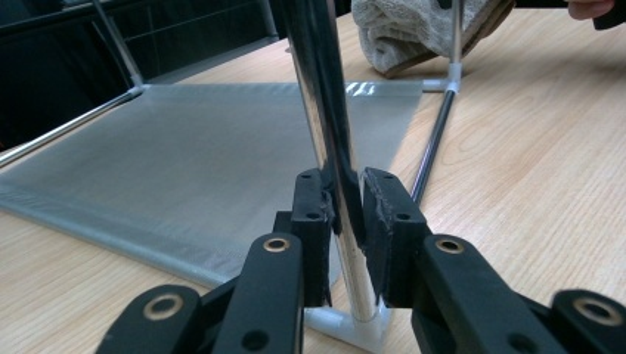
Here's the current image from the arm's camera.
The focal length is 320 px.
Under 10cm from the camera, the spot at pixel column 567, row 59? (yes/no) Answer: no
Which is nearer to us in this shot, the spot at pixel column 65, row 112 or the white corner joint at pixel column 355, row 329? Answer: the white corner joint at pixel column 355, row 329
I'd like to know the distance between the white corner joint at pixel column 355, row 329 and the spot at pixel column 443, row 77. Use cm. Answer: roughly 30.4cm
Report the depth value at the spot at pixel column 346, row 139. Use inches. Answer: roughly 3.3in
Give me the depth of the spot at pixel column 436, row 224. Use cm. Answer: roughly 18.9cm
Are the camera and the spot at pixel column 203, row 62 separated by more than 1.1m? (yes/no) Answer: yes
